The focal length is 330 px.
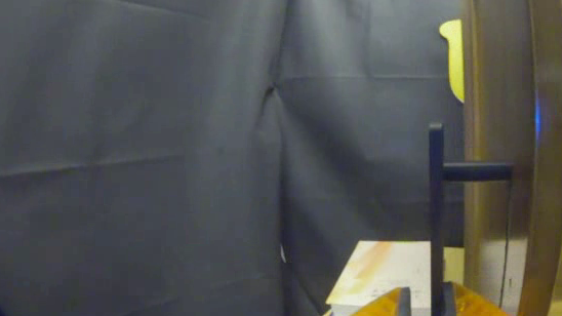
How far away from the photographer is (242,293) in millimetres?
898

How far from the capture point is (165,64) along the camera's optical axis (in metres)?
0.78

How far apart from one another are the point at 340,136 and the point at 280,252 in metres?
0.46

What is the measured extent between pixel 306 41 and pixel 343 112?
1.007 ft

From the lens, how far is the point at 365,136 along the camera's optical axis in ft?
3.23

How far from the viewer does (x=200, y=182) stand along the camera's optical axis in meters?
0.85

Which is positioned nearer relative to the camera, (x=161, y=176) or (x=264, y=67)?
(x=161, y=176)

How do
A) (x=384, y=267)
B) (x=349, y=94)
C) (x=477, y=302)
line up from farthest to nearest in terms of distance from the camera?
(x=349, y=94)
(x=384, y=267)
(x=477, y=302)

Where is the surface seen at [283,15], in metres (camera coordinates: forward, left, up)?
(1.062, 0.027, 0.550)

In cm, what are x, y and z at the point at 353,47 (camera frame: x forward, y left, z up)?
(98.2, -21.5, 40.1)

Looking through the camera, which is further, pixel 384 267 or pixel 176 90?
pixel 176 90

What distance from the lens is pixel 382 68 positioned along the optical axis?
0.94m

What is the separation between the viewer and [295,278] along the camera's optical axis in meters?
1.10

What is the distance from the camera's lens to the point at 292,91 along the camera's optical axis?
42.10 inches

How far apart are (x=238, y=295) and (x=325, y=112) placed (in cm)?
69.2

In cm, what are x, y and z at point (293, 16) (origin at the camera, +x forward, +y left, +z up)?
(106.6, -1.0, 55.0)

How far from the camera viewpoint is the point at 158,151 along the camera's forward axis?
0.78 m

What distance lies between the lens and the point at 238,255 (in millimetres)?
909

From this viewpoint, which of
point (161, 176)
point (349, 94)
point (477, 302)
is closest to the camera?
point (477, 302)

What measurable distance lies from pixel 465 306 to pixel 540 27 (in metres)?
0.12

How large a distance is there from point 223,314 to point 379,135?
774 mm

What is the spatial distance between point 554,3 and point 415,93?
90.3 centimetres

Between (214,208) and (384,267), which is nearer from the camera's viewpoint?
(384,267)
